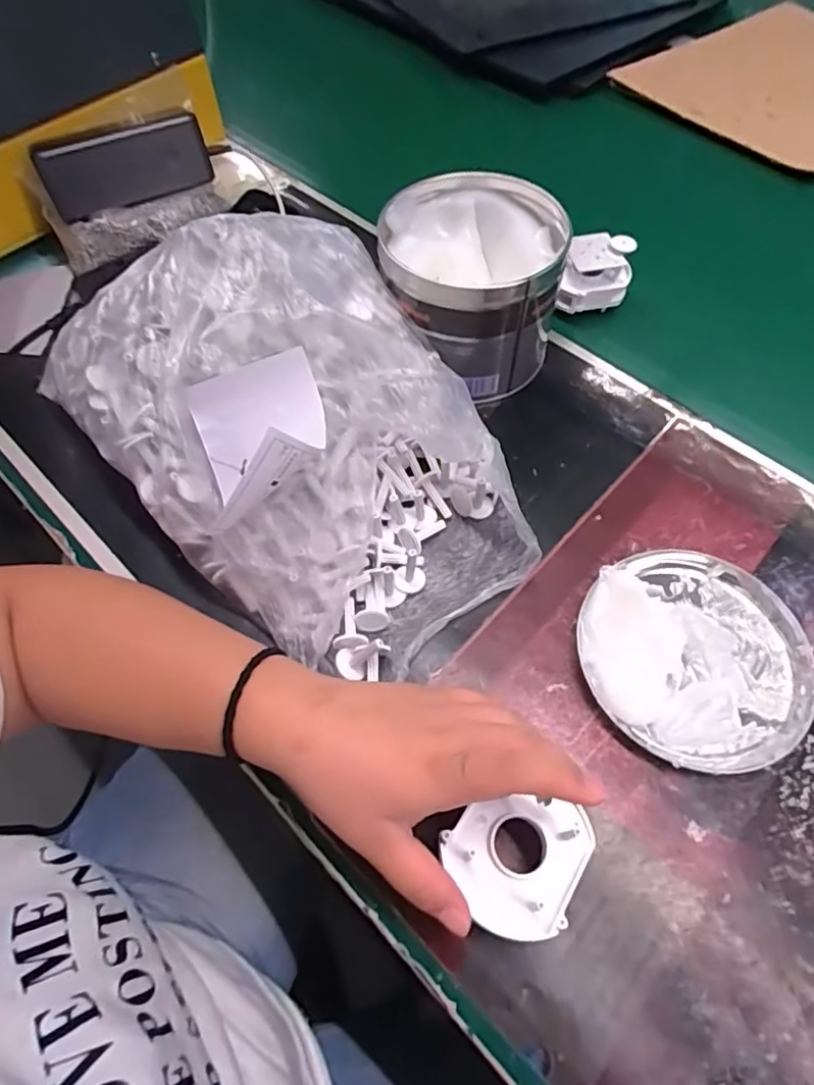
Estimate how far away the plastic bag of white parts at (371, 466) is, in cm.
36.1
